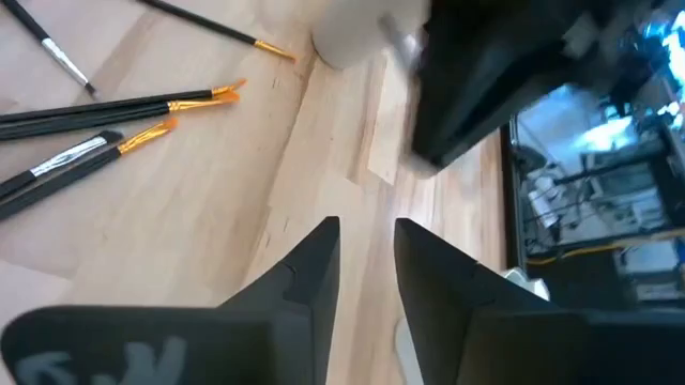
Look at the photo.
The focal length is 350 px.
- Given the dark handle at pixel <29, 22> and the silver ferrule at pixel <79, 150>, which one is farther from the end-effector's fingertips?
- The dark handle.
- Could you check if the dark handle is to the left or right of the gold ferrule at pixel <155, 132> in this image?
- Left.
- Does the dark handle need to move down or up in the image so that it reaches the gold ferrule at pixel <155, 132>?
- Down.
